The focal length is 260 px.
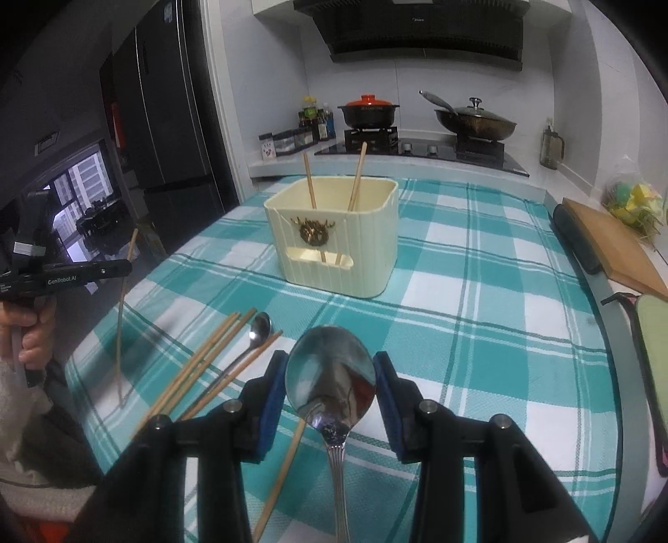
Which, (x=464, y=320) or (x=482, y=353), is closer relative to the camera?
(x=482, y=353)

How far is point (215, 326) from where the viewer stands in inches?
13.15

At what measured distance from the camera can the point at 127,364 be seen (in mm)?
287

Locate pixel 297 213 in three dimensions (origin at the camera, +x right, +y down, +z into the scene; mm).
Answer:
(-37, -89, 291)

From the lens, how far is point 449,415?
7.3 centimetres

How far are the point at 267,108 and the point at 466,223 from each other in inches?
36.39

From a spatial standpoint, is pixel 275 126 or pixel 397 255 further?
pixel 275 126

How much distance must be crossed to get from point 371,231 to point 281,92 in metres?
1.08

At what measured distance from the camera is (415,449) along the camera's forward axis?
6.7cm

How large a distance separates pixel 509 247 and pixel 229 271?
517 mm

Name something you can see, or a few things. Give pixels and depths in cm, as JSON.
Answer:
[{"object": "cream ribbed plastic utensil holder", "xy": [334, 247], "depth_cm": 30.3}, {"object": "shiny steel spoon", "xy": [332, 376], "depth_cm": 10.5}]

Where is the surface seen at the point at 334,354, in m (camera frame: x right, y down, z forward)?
(0.002, 0.029, 0.111)

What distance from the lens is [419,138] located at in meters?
1.03

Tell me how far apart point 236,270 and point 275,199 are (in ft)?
0.52

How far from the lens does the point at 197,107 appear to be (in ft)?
2.28

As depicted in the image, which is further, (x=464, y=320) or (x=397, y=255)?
(x=397, y=255)

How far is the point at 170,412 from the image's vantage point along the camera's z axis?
23.0 cm

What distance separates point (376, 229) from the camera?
10.95 inches
